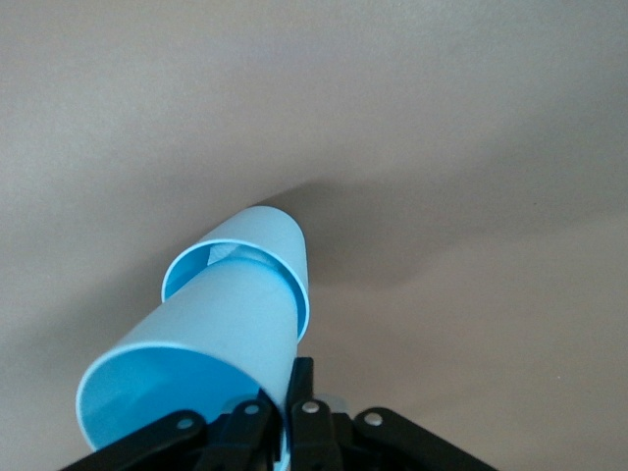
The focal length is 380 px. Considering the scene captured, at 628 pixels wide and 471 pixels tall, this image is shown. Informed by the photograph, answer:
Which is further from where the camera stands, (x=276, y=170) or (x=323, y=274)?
(x=323, y=274)

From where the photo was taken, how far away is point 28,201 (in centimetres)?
26.7

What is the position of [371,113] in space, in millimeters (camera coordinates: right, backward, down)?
(34, -232, -76)

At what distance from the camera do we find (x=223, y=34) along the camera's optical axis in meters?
0.219

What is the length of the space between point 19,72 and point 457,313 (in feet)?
1.100

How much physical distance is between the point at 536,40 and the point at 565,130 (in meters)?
0.056

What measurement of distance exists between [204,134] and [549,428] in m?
0.365

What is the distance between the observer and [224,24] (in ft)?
0.711

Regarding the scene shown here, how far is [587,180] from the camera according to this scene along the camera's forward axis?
238 millimetres

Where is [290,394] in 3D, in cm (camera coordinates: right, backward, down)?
(-0.9, -12.8, 5.4)

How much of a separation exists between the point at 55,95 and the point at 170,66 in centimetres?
7.8

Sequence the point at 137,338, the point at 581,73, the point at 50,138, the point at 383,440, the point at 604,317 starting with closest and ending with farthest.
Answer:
the point at 383,440 < the point at 137,338 < the point at 581,73 < the point at 50,138 < the point at 604,317

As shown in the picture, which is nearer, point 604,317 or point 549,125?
point 549,125

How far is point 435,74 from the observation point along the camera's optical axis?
0.725ft

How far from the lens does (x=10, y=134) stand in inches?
9.79

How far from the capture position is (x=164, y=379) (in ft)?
0.554

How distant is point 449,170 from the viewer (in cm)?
24.3

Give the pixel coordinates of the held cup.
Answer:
[196,353]
